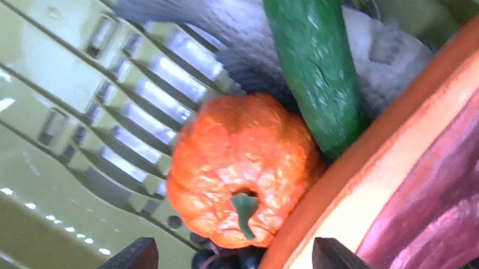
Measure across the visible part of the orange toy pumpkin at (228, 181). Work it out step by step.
Real span ≈ 7.4 cm
Edges: (192, 230), (284, 109)
Span in the image = √((284 - 192)² + (230 - 109)²) = 152 px
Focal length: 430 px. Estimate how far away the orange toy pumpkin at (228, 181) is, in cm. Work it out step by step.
Depth = focal length × real span / span in the image = 430 × 7.4 / 152 = 20.9 cm
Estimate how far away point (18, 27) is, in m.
0.228
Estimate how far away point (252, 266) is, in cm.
24.4
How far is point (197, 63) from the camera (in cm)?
23.0
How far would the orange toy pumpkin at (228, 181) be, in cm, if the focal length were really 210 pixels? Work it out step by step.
Depth = focal length × real span / span in the image = 210 × 7.4 / 152 = 10.2 cm
